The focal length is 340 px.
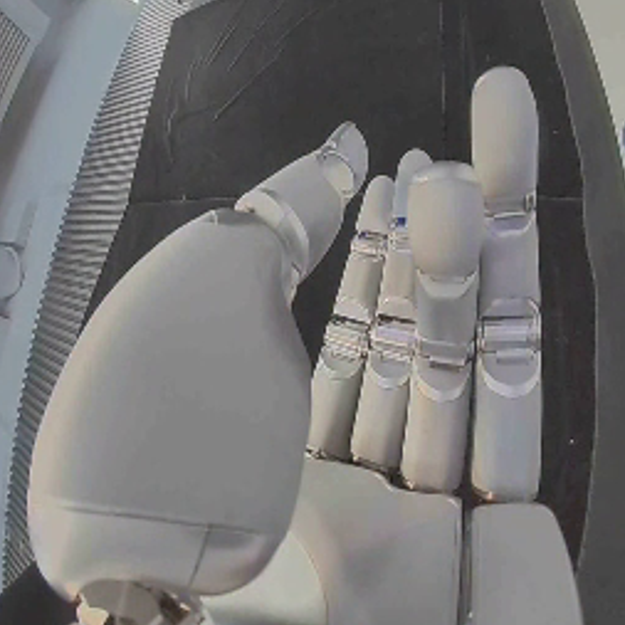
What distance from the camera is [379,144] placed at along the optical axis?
2.549ft

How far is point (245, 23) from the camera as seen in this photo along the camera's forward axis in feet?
3.420

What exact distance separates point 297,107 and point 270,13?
426 mm

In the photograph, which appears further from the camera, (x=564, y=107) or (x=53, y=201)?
(x=53, y=201)

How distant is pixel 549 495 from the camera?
538mm

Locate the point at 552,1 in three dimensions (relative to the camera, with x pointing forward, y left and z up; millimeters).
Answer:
(238, -259, 248)

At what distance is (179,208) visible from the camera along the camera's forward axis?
966 millimetres

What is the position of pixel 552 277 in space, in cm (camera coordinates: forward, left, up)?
(62.0, -51.4, 4.6)

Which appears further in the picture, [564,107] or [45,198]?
[45,198]

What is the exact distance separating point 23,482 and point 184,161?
4.065ft

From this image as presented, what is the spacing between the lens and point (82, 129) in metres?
1.285

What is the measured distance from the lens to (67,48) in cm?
147.9

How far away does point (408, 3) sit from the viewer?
813mm

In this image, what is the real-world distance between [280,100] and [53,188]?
121.0 cm

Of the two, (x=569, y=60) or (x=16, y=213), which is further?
(x=16, y=213)

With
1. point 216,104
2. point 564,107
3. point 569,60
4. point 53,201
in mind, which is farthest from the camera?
point 53,201

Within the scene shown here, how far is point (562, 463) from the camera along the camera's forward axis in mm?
543

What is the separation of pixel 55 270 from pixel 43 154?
662 millimetres

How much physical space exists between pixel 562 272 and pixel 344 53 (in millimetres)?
743

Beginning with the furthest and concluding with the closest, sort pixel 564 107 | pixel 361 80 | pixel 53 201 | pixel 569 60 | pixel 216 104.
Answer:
pixel 53 201, pixel 216 104, pixel 361 80, pixel 564 107, pixel 569 60

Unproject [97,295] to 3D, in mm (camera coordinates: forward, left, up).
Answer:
(1020, 746, 33)

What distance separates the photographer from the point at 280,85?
0.921m

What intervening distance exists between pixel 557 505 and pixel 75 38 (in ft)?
9.057
